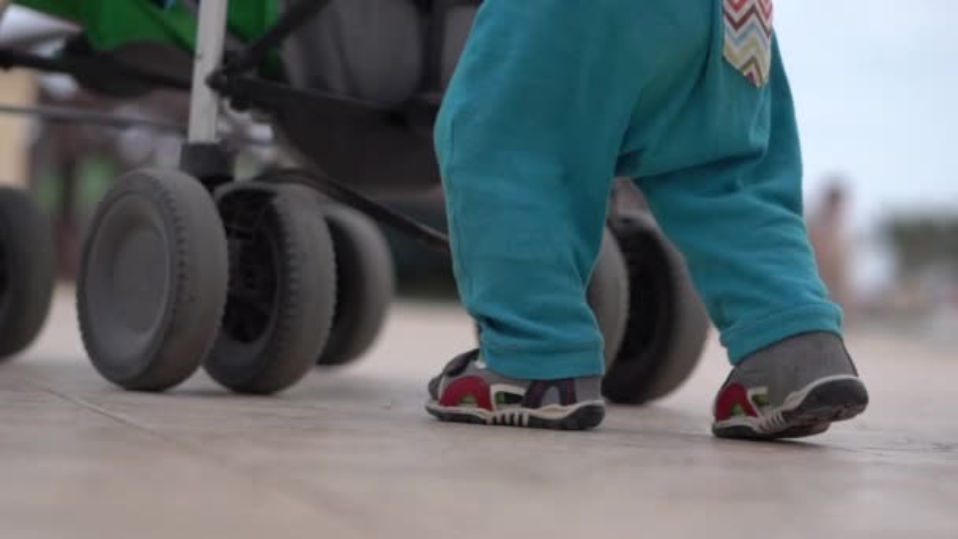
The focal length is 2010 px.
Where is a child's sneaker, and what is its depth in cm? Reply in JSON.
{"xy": [514, 397], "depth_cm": 133.5}
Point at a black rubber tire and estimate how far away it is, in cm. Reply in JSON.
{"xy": [152, 281], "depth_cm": 153.2}
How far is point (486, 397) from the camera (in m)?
1.339
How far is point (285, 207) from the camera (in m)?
1.576
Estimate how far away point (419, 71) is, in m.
1.736
